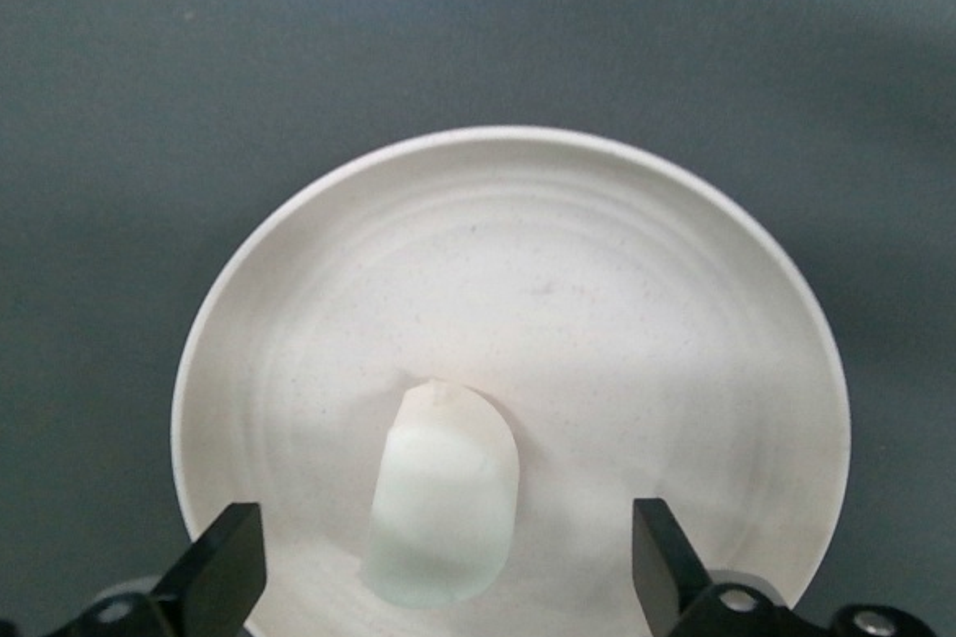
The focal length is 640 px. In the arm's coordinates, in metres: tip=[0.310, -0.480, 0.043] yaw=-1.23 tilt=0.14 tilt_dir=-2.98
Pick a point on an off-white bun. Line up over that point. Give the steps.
Off-white bun: pixel (445, 500)
Going straight down, the gripper lands at: (457, 494)
Offset right in the picture ~ -0.003 m
Offset up in the picture ~ -0.001 m
Picture right, in the arm's axes = (cos(yaw), sin(yaw)) = (cos(-1.23), sin(-1.23)) = (0.334, -0.942)
Picture up, in the arm's axes = (-sin(yaw), cos(yaw)) = (0.942, 0.334)
Move = offset right * picture right + offset up * picture up = -0.003 * (0.334, -0.942) + (-0.001) * (0.942, 0.334) = (-0.002, 0.002) m
Goal = tip + move = (0.310, -0.480) + (-0.002, 0.002) = (0.308, -0.478) m
Length of the move = sqrt((-0.002)**2 + 0.002**2) = 0.003 m
Lined up to begin with (within 0.02 m)? 0.003 < 0.02, so yes
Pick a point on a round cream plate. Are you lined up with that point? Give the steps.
Round cream plate: pixel (535, 280)
Going straight down, the gripper lands at: (457, 494)
Offset right in the picture ~ 0.025 m
Offset up in the picture ~ 0.060 m
Picture right, in the arm's axes = (cos(yaw), sin(yaw)) = (cos(-1.23), sin(-1.23)) = (0.334, -0.942)
Picture up, in the arm's axes = (-sin(yaw), cos(yaw)) = (0.942, 0.334)
Move = offset right * picture right + offset up * picture up = 0.025 * (0.334, -0.942) + 0.060 * (0.942, 0.334) = (0.065, -0.004) m
Goal = tip + move = (0.310, -0.480) + (0.065, -0.004) = (0.375, -0.484) m
Length of the move = sqrt(0.065**2 + (-0.004)**2) = 0.065 m
Lined up (within 0.02 m)? 0.065 >= 0.02, so no
